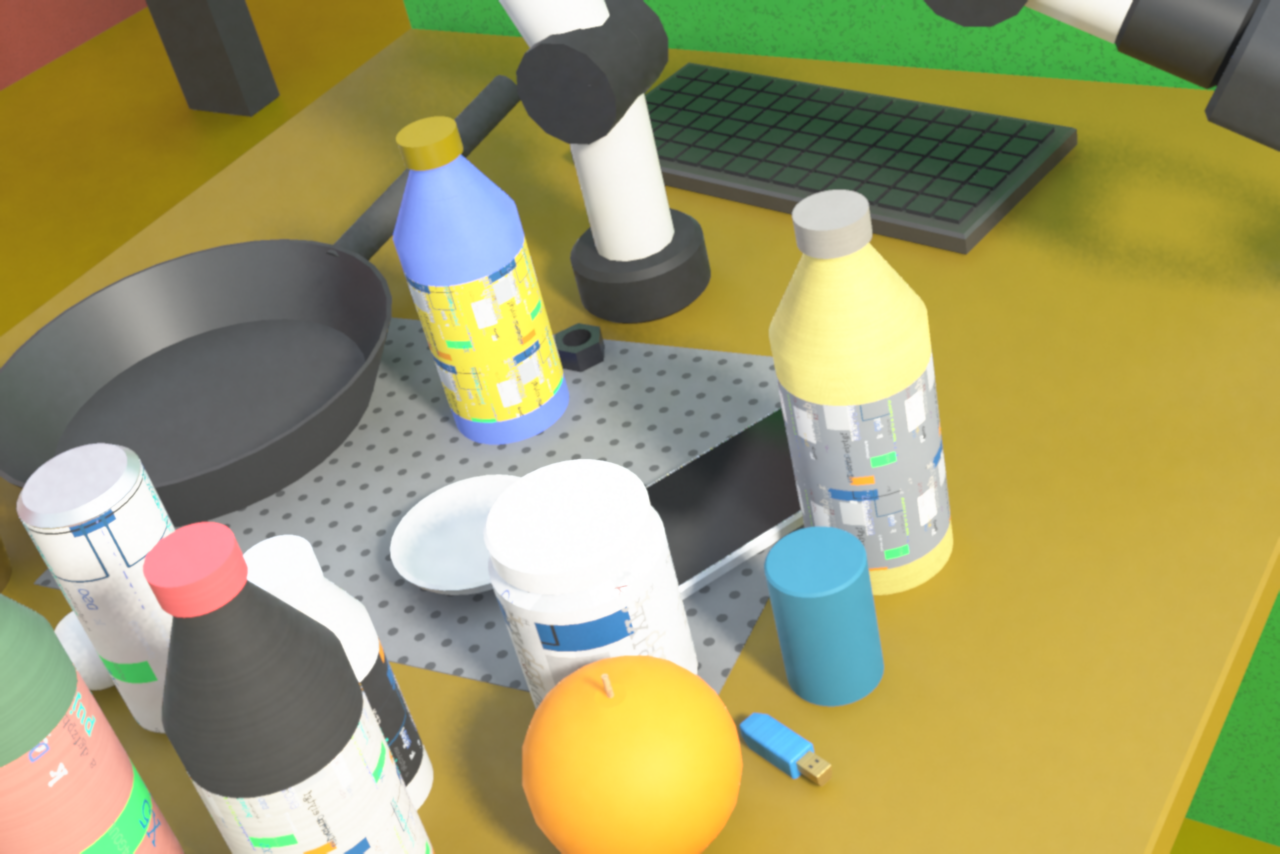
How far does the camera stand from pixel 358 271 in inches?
37.84

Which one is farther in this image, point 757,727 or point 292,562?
point 757,727

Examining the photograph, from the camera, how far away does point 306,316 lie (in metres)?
0.998

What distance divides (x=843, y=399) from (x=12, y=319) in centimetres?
228.4

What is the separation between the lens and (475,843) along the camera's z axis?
0.657m

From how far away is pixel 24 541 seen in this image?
88.4 centimetres

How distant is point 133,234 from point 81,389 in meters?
1.930

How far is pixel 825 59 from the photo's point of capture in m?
1.161

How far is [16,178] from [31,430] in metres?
2.359

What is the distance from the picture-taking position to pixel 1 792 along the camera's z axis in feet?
1.875

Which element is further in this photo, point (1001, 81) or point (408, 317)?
point (1001, 81)

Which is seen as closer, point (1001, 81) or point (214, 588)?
point (214, 588)

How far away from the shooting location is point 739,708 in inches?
26.98

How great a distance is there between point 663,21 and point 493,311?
1.569ft

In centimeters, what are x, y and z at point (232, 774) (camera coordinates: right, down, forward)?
(-13.3, 11.3, 53.1)

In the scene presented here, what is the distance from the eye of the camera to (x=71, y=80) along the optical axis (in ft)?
11.257

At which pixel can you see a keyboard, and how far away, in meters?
(850, 146), 1.007 meters

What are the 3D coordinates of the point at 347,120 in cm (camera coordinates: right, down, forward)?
(-22.0, -23.1, 122.8)
